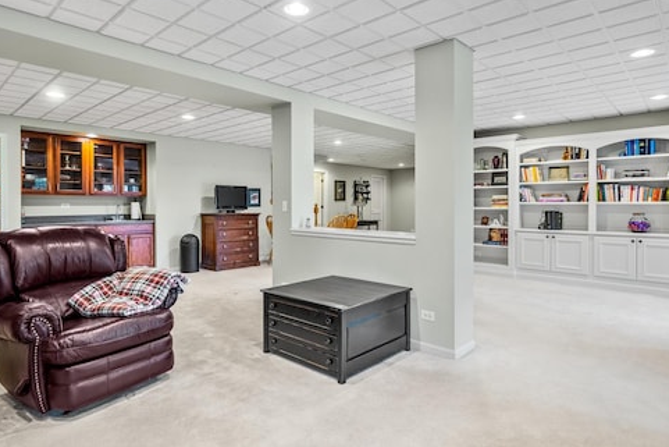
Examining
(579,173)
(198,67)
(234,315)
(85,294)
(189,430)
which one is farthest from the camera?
(579,173)

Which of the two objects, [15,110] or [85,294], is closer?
[85,294]

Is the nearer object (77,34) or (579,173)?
(77,34)

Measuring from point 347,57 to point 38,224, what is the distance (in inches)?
227

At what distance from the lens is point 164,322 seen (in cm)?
283

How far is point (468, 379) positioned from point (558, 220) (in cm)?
473

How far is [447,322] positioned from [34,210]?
6549mm

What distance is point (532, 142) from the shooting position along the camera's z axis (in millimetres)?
6852

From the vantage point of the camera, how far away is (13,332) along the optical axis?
7.40 ft

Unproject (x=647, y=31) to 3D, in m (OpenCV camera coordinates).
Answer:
(2.31, -1.42, 3.20)

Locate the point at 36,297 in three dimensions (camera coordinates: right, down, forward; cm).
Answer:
(-193, 48, 273)

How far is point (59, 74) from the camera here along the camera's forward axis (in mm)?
4088

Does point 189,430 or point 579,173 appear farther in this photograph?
point 579,173

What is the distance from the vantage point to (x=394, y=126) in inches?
246

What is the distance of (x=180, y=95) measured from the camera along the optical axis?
4.35 metres

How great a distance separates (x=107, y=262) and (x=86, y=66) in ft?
5.28

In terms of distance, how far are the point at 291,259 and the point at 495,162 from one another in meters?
4.46

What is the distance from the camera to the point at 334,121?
5.63m

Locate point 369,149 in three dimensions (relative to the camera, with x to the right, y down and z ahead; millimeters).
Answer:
(748, -1600, 9289)

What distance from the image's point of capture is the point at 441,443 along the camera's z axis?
7.04 ft

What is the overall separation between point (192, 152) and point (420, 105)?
5.52 meters

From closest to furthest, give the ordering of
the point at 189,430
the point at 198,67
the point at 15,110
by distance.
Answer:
the point at 189,430
the point at 198,67
the point at 15,110

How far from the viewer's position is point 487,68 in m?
4.08
